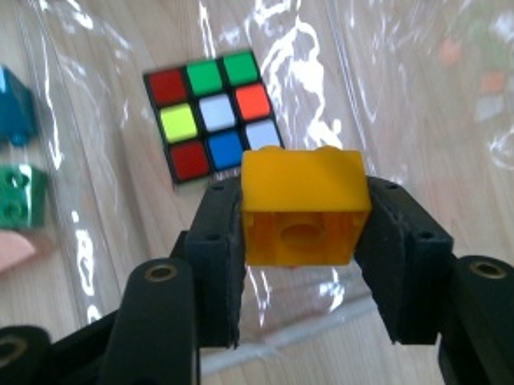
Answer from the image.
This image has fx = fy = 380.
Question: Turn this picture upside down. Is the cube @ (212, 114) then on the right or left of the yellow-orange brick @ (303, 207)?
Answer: right

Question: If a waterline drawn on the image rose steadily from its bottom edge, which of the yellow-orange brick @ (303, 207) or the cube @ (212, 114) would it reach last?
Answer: the cube

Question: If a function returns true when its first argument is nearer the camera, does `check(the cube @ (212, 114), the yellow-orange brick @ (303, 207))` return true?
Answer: no

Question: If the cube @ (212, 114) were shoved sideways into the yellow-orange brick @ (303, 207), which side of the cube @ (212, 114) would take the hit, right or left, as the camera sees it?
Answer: right

